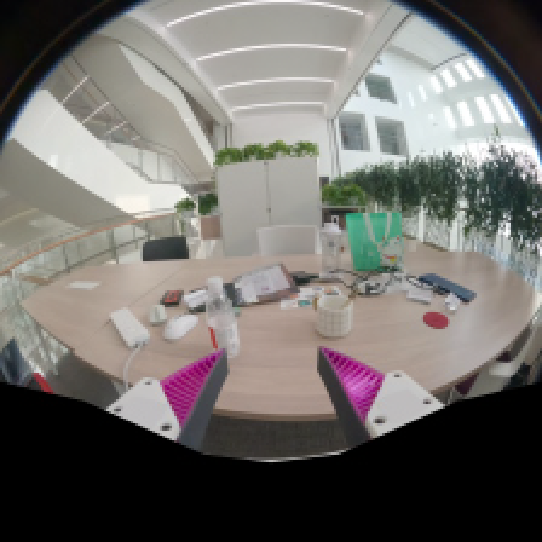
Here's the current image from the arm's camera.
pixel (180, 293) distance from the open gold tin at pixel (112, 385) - Not in frame.
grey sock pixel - Can't see any grey sock.
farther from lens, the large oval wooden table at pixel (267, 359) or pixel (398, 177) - Pixel (398, 177).
